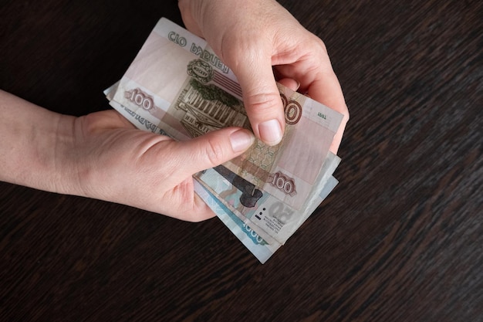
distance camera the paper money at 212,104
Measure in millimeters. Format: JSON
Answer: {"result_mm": 393}
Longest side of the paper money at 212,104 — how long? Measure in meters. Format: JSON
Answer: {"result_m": 0.165}
